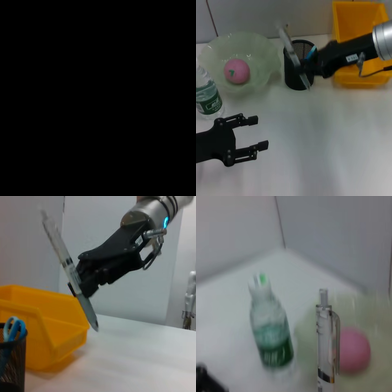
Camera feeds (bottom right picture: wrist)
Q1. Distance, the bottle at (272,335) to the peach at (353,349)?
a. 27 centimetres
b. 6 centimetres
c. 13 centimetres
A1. c.

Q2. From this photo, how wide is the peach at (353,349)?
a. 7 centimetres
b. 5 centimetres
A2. b.

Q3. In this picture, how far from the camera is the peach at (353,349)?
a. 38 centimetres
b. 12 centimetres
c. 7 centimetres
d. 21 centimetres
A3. a.

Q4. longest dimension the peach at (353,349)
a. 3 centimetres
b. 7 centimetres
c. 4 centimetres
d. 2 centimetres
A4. b.

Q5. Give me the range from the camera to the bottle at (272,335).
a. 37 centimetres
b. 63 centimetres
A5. a.

